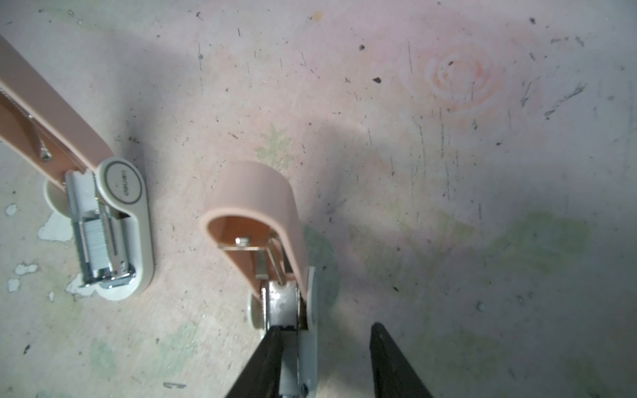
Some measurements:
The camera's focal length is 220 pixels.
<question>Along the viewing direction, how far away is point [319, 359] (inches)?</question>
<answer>Approx. 4.5 inches.</answer>
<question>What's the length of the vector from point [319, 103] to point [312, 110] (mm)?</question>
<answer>Approx. 5 millimeters.</answer>
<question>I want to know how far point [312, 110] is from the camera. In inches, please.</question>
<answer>Approx. 5.0 inches.</answer>
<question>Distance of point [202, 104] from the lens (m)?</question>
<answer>Approx. 0.131 meters.</answer>
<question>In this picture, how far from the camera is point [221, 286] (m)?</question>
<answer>Approx. 0.120 meters.</answer>
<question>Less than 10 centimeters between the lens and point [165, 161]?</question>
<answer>No.</answer>
